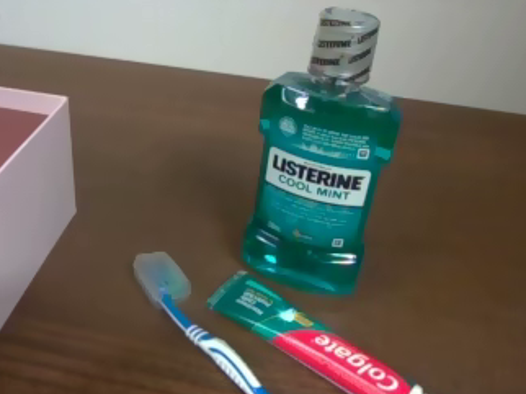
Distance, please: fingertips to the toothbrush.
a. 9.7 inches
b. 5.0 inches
a. 9.7 inches
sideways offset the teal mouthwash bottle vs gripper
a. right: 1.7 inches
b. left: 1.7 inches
a. right: 1.7 inches
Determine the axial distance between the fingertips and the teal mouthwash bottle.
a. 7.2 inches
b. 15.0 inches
a. 7.2 inches
